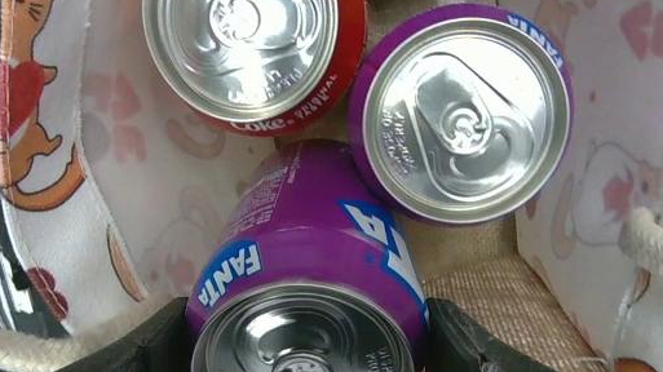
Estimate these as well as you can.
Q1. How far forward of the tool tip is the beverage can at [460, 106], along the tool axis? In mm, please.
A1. About 32 millimeters.

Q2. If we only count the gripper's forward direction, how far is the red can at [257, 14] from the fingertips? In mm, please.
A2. 50 millimeters more.

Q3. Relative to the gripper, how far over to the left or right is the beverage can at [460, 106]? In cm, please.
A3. For the beverage can at [460, 106]: 4.0 centimeters to the right.

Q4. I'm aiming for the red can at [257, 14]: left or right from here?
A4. Looks like left.

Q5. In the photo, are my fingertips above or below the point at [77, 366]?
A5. The fingertips appear above the point at [77, 366] in the photo.

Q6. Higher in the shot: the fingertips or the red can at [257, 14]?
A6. In the shot, the red can at [257, 14] appears higher than the fingertips.

